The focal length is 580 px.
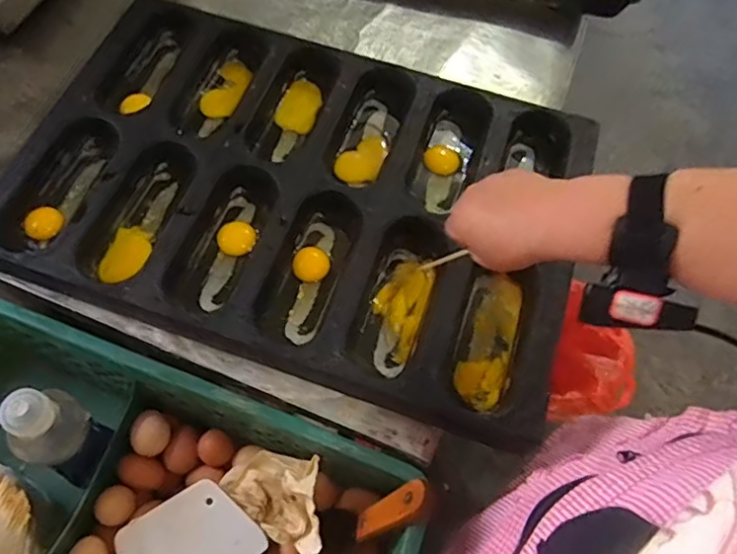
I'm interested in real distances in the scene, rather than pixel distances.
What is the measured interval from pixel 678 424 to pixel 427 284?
0.256 metres

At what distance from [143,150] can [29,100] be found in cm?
22.8

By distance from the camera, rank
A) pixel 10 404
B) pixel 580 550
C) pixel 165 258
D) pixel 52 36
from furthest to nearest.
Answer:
1. pixel 52 36
2. pixel 165 258
3. pixel 10 404
4. pixel 580 550

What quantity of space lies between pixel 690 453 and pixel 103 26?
3.020 feet

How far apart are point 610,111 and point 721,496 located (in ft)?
6.390

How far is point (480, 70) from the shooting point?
0.800 m

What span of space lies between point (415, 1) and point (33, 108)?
582mm

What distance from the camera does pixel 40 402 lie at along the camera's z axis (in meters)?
0.503

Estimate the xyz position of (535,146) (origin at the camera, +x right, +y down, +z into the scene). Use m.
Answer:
(0.201, -0.158, 0.723)

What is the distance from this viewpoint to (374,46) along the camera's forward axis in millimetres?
796

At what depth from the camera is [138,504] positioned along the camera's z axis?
0.629 m

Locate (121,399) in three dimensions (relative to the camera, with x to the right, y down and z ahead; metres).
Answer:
(-0.311, 0.154, 0.714)

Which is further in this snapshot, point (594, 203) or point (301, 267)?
point (301, 267)

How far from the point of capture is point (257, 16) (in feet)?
2.667

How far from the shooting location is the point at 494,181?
47.1 centimetres

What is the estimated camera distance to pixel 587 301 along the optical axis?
424 millimetres

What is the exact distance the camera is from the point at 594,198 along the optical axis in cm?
40.3

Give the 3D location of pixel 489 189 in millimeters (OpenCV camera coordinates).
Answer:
(95, -69, 467)

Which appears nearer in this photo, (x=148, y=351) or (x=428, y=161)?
(x=148, y=351)

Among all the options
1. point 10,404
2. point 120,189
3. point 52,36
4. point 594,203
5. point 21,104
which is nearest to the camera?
point 594,203

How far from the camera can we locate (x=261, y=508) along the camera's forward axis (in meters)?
0.592

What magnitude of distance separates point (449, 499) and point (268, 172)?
91.1cm

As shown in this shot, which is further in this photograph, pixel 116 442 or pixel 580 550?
pixel 116 442
